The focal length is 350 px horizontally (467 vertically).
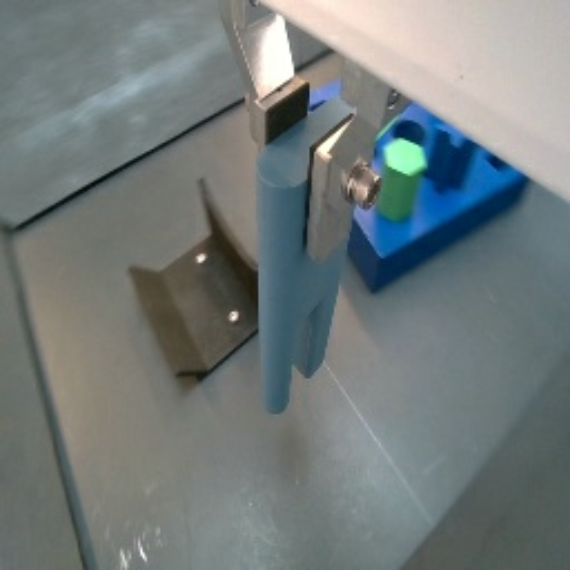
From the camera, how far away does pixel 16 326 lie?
38.4 centimetres

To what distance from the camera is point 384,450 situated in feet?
1.051

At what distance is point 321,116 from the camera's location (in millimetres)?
134

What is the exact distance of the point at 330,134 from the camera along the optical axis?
0.423ft

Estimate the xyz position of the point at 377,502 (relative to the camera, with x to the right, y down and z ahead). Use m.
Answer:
(0.086, 0.140, 0.302)

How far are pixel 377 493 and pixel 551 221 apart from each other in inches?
13.50

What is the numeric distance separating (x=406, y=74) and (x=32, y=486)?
36.5 centimetres

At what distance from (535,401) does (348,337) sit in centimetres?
18.2

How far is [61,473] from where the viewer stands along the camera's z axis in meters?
0.320

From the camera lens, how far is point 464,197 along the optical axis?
38.6cm

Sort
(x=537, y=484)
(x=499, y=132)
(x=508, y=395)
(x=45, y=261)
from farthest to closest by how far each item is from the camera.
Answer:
(x=45, y=261), (x=508, y=395), (x=537, y=484), (x=499, y=132)

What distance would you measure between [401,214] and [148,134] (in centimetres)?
37.3

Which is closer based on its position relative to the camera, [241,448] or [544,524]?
[544,524]

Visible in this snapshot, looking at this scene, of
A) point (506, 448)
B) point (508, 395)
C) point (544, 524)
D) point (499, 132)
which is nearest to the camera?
point (499, 132)

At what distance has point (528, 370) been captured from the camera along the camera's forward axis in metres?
0.347

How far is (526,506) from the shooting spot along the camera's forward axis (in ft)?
0.849

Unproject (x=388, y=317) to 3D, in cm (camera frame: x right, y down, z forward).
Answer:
(12.0, 2.5, 38.1)

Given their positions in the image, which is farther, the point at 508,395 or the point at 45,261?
the point at 45,261

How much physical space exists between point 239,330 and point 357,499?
0.169 metres

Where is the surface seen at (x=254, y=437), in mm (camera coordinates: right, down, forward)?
(-22, 107, 332)

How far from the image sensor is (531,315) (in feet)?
1.225

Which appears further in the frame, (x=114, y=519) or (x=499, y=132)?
(x=114, y=519)

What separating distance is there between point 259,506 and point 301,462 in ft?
0.156
